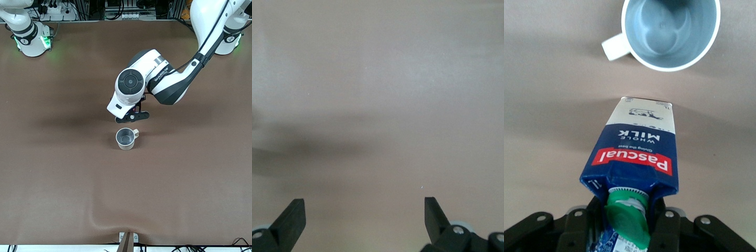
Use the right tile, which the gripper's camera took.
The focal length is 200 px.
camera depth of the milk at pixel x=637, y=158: 143 mm.
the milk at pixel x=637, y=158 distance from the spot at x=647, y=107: 117 mm.
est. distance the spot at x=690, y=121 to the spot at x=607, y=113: 126 mm.
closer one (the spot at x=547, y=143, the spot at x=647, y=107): The spot at x=647, y=107.
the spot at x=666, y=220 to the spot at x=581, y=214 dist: 48 mm.
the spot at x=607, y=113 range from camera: 311 mm.
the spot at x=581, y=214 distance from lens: 117 mm.
